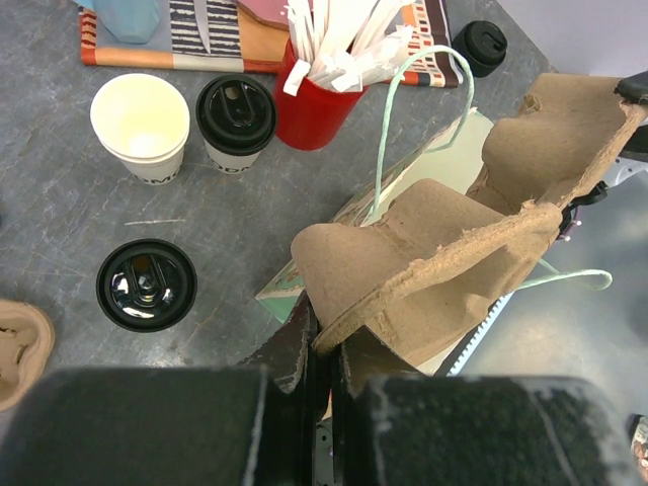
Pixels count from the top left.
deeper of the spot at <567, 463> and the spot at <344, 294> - The spot at <344, 294>.
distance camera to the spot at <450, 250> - 96 mm.
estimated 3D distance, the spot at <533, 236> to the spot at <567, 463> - 117 mm.
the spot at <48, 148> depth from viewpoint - 472 mm.
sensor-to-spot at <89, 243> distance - 468 mm.
